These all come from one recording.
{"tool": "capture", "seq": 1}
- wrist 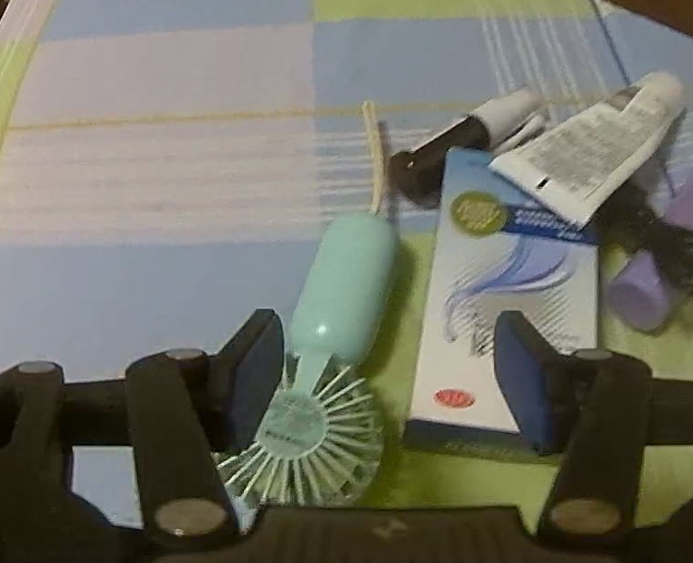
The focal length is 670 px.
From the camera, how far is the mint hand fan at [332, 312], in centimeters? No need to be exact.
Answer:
25
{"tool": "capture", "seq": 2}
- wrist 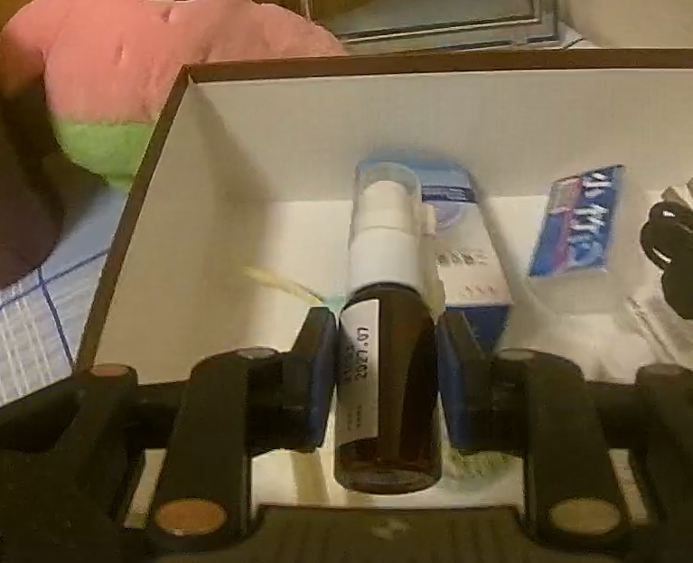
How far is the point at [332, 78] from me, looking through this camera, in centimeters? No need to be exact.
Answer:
35
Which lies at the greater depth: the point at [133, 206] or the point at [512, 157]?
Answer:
point at [512, 157]
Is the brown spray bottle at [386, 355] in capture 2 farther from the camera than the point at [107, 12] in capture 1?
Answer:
no
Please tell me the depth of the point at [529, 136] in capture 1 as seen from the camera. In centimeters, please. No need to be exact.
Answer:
32
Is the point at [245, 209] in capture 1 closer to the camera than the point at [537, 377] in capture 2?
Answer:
no
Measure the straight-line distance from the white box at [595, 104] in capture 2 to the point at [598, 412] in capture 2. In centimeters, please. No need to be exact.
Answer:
30
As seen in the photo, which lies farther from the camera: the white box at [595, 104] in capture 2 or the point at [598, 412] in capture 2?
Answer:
white box at [595, 104] in capture 2
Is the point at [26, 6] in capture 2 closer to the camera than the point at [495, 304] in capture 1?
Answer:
no
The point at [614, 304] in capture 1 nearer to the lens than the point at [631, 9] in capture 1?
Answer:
yes
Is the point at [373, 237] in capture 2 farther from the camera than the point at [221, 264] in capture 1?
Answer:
no
